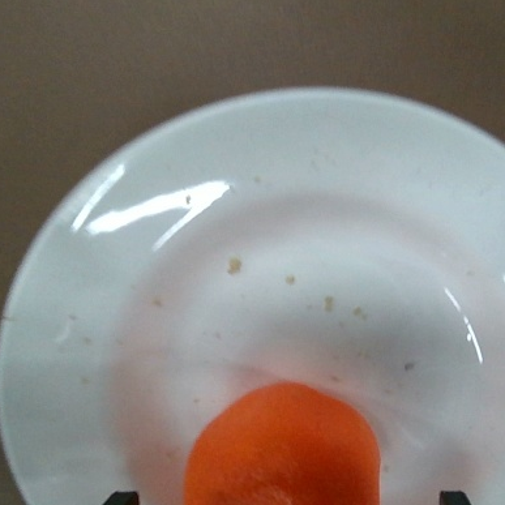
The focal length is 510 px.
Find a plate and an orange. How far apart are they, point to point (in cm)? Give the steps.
Plate: at (319, 227), depth ~ 17.6 cm
Orange: at (282, 486), depth ~ 15.4 cm
Difference in the image plane ~ 8.3 cm
Depth difference = 17.6 - 15.4 = 2.2 cm
Total distance = sqrt(difference in the image plane**2 + depth difference**2) = sqrt(8.3**2 + 2.2**2) = 8.6 cm
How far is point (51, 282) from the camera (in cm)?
16.5
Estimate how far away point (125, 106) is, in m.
0.173
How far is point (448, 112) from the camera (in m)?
0.178
